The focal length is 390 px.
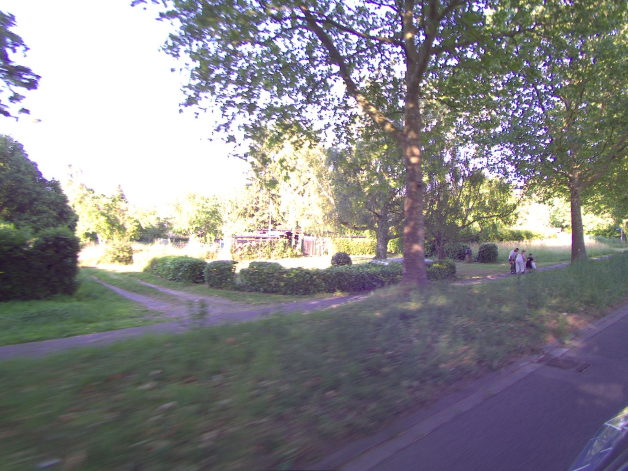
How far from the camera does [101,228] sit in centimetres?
2970

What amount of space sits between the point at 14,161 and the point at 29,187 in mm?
3100

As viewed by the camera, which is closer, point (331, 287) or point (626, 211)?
point (331, 287)

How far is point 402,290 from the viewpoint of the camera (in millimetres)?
8762

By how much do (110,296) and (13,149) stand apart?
1309 inches

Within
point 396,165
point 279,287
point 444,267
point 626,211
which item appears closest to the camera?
point 396,165

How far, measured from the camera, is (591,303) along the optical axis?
300 inches

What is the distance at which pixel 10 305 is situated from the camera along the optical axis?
11.9 m

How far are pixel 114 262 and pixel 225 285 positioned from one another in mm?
11769

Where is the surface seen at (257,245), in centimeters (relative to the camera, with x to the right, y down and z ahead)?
(-449, 74, 3077)

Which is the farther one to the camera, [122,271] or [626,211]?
[626,211]

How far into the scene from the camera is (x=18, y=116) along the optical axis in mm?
7146

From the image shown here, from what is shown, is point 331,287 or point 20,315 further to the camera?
point 331,287

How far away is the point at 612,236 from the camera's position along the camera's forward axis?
6845cm

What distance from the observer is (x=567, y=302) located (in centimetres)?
721

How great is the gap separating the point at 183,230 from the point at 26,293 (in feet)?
101

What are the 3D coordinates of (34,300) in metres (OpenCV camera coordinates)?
(-9.26, 2.06, 12.71)

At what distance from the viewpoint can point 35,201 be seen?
35.9 m

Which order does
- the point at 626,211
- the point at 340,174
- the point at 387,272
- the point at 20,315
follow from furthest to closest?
the point at 626,211
the point at 340,174
the point at 387,272
the point at 20,315

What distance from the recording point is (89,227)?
28.4 meters

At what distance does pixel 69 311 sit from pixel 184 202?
34109 millimetres

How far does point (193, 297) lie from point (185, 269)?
141 inches

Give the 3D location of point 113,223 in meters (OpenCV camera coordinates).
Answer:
(-15.67, -0.92, 30.09)
